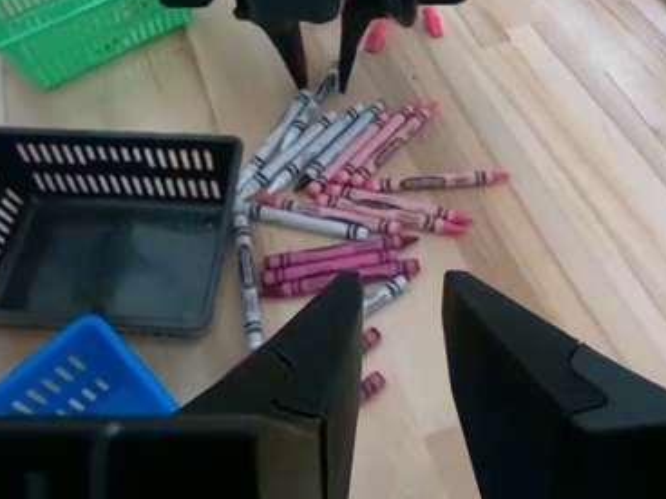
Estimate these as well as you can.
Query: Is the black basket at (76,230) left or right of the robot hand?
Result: Left.
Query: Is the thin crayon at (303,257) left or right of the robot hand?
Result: Left.
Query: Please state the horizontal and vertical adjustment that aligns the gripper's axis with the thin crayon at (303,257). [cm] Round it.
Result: 4 cm left, 10 cm down.
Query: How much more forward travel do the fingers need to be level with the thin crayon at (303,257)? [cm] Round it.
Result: 21 cm.
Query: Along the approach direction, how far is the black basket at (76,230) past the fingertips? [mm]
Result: 229 mm.
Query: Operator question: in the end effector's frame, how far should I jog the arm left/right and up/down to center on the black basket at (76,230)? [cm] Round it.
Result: 18 cm left, 9 cm down.
